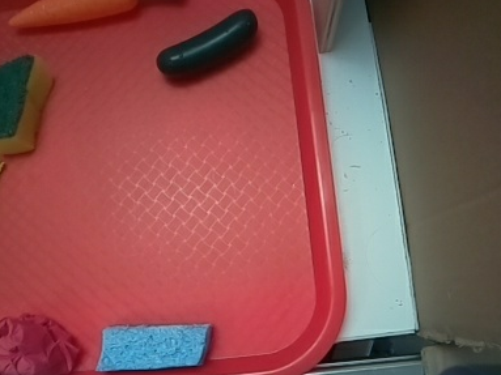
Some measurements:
If the image were mistakenly rotated 180 degrees, which side of centre would the blue sponge land on, right or left?
Answer:
right
Which vertical line of a 3x3 composition grid lies closer to the blue sponge: left or right?
Answer:
left
In a 1x2 grid whose cells are indexed by decreasing x, which cell contains the red tray seen at (169,203), column 0 or column 1?
Answer:
column 1
